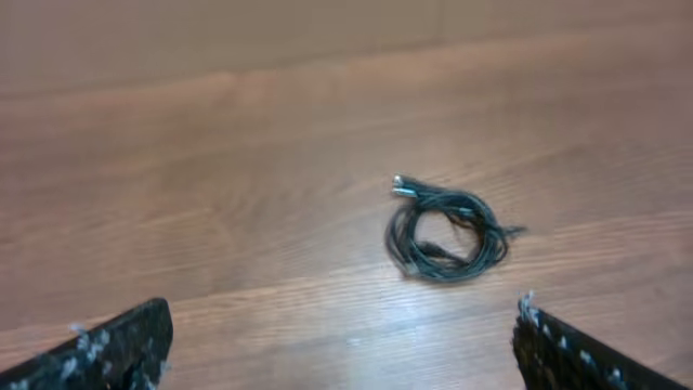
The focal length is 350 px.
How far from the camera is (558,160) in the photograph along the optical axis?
51.1 centimetres

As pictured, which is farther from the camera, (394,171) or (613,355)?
(394,171)

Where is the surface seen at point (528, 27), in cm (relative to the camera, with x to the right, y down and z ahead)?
(33.2, -30.7, 63.8)

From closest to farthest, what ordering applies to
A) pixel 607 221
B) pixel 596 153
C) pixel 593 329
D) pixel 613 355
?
pixel 613 355, pixel 593 329, pixel 607 221, pixel 596 153

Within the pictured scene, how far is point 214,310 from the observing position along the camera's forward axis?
412 mm

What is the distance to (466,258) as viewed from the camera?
1.452 feet

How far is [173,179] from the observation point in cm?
49.5

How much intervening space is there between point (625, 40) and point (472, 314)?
1.958ft

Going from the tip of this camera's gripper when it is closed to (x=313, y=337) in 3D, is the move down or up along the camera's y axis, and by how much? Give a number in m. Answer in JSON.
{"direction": "down", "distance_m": 0.127}

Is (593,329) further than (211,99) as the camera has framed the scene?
No

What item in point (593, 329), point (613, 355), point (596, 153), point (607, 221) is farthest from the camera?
point (596, 153)

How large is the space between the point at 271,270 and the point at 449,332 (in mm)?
224

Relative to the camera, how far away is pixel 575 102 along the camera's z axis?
0.564 meters

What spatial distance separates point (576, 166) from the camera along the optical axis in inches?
19.97

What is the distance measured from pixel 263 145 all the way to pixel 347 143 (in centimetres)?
12.4

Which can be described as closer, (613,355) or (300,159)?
(613,355)

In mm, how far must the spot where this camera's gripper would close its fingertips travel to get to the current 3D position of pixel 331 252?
353

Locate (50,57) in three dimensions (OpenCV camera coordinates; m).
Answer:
(-0.446, -0.206, 0.522)

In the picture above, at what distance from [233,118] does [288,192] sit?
0.531 feet

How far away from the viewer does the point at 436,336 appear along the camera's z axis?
0.400m

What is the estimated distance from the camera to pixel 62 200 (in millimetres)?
478

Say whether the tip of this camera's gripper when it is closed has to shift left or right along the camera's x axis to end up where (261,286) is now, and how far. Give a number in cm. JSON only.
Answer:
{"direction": "left", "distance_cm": 10.3}

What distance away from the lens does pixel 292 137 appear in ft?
1.740

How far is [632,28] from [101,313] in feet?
3.172

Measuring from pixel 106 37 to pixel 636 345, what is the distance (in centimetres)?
79.9

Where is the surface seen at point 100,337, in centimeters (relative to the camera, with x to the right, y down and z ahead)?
(-5.0, 2.8, 7.0)

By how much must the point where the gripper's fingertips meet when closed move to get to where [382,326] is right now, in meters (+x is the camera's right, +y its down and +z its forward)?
(0.041, 0.117, 0.309)
